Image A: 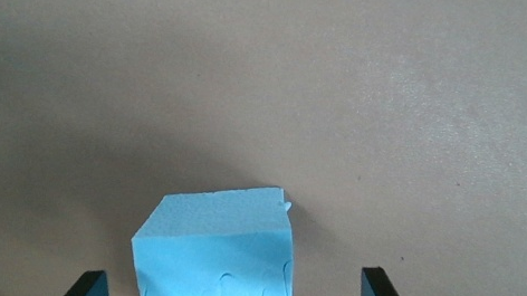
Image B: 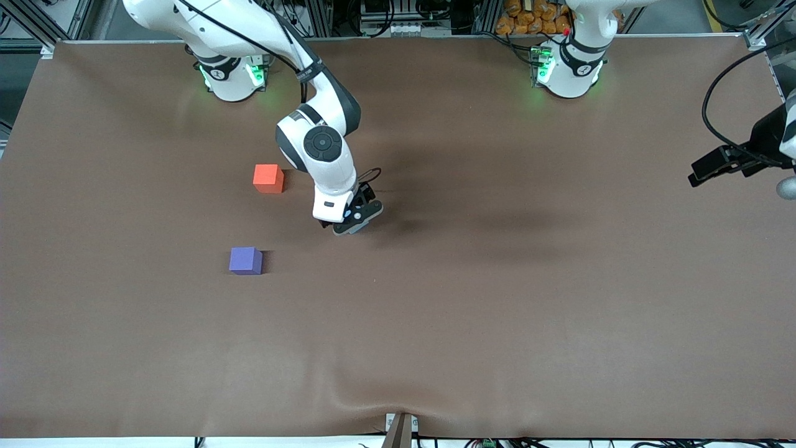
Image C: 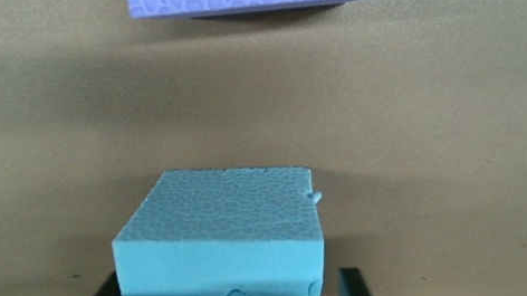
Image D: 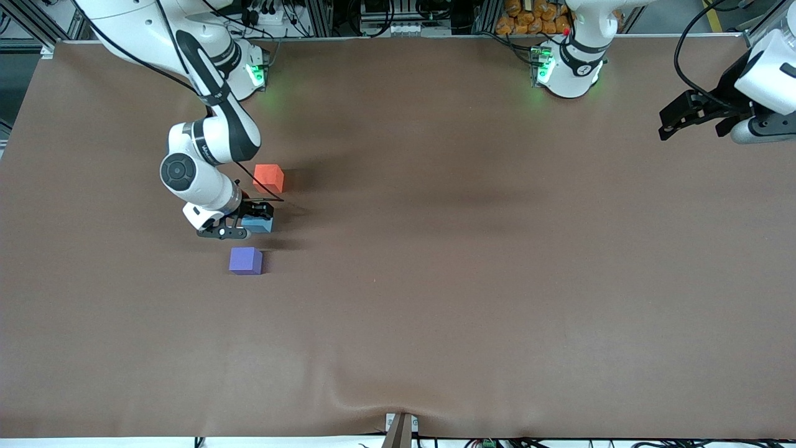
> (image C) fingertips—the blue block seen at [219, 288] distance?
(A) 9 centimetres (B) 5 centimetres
B
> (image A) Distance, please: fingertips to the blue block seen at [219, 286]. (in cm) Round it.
3 centimetres
